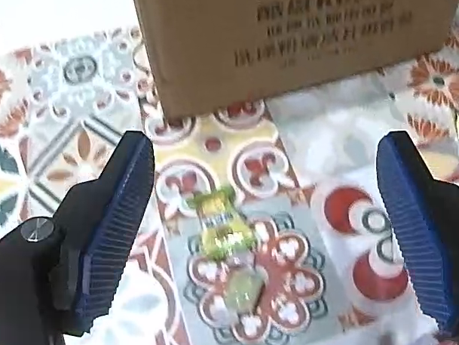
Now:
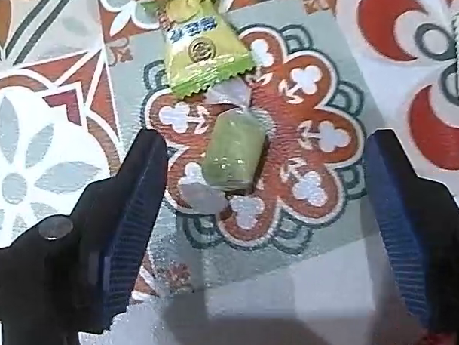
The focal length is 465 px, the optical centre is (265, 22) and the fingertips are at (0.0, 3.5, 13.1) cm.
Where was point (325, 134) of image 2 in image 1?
[299, 281]
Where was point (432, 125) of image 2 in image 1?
[368, 275]
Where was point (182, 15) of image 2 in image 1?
[212, 210]
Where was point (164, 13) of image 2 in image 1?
[200, 208]
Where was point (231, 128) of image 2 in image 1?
[242, 278]
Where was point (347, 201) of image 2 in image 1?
[311, 320]
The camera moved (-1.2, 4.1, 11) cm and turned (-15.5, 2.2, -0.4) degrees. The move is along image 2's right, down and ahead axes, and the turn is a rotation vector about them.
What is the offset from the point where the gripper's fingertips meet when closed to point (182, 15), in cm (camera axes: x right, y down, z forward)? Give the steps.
Match in image 1: (212, 210)
Lens distortion: too large to triangulate
Estimated depth ≈ 16.9 cm
Right of the camera = (x - centre x) × depth / focal length = (182 - 265) × 16.9 / 465 = -3.0 cm
Down from the camera = (y - centre y) × depth / focal length = (15 - 22) × 16.9 / 465 = -0.3 cm
Offset = (right, down, depth) - fingertips = (-3.0, -0.3, 16.9) - (0.0, 3.5, 13.1) = (-3.0, -3.8, 3.8) cm
Between the fingers? no
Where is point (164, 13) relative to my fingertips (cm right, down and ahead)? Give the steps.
Match in image 1: (200, 208)
Lens distortion: too large to triangulate
Estimated depth ≈ 17.1 cm
Right of the camera = (x - centre x) × depth / focal length = (164 - 265) × 17.1 / 465 = -3.7 cm
Down from the camera = (y - centre y) × depth / focal length = (13 - 22) × 17.1 / 465 = -0.3 cm
Offset = (right, down, depth) - fingertips = (-3.7, -0.3, 17.1) - (0.0, 3.5, 13.1) = (-3.7, -3.8, 4.0) cm
Between the fingers? no
